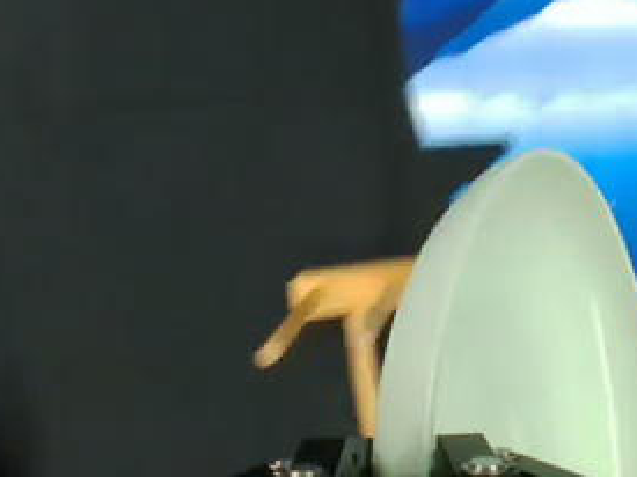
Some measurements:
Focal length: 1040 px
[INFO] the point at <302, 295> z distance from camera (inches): 21.8
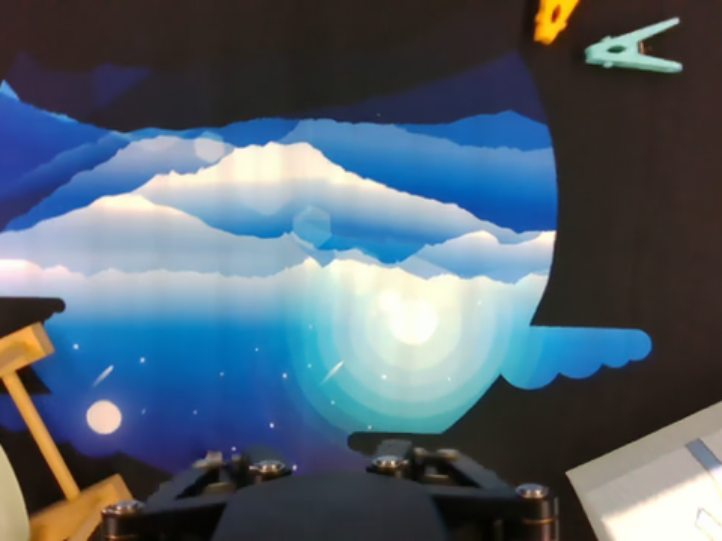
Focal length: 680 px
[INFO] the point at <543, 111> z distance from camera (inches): 16.9
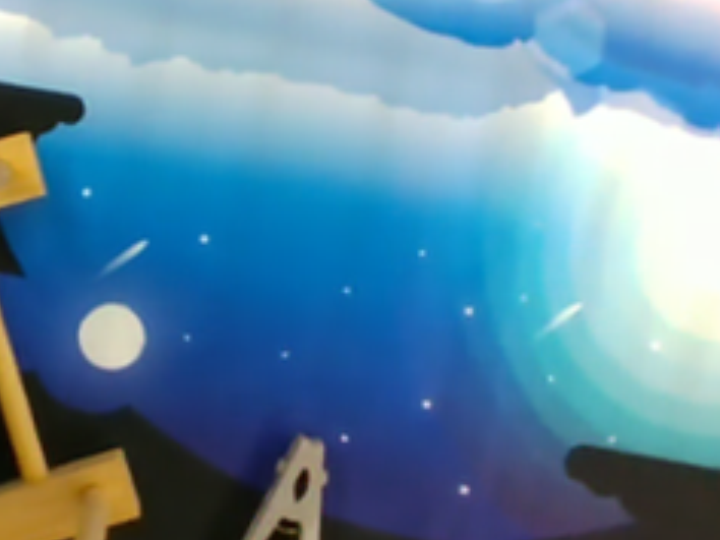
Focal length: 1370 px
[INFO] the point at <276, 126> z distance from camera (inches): 18.3
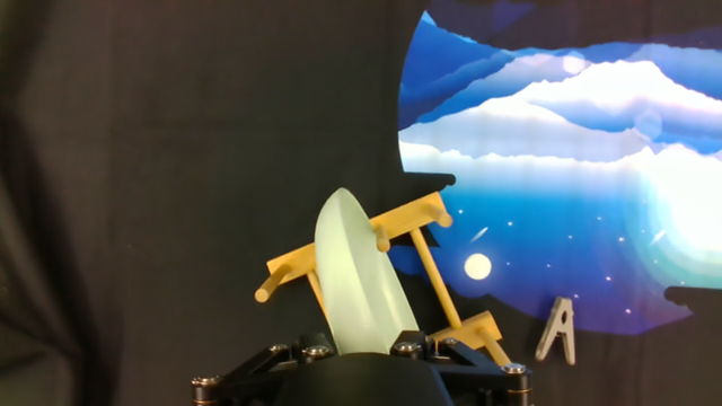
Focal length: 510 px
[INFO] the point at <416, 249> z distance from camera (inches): 17.1
